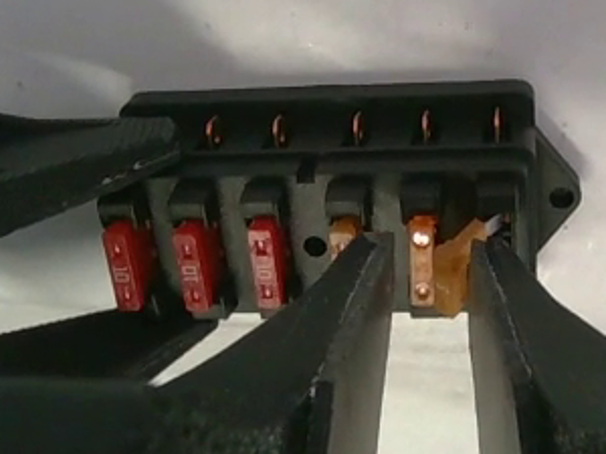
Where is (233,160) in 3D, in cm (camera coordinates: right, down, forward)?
(-1.4, -1.4, 16.6)

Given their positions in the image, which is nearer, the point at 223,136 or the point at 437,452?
the point at 223,136

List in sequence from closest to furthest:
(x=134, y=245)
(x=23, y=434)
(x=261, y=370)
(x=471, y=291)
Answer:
(x=23, y=434)
(x=261, y=370)
(x=471, y=291)
(x=134, y=245)

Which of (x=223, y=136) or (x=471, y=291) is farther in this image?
(x=223, y=136)

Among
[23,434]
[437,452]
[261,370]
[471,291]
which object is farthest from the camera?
[437,452]

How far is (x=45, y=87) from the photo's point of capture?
0.653ft

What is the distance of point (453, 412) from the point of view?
0.223 m

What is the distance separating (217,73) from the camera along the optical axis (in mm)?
186

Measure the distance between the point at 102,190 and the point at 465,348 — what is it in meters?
0.104

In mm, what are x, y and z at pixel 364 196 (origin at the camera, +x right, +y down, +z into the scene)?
(12, -6, 155)

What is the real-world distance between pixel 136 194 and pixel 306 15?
2.06 inches

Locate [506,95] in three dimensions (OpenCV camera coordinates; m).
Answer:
(0.042, -0.027, 0.159)

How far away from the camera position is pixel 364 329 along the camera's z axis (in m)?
0.104

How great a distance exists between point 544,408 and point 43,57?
0.160 metres

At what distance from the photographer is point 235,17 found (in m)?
0.178

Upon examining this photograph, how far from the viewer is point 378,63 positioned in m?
0.176

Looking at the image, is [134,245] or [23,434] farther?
[134,245]

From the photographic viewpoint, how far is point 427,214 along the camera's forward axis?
0.499 ft

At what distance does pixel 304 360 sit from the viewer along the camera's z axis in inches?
3.47

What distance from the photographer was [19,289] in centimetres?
23.4

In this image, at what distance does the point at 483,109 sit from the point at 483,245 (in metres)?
0.040

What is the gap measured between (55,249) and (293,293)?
0.083 m

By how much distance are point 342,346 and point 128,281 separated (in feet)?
0.289
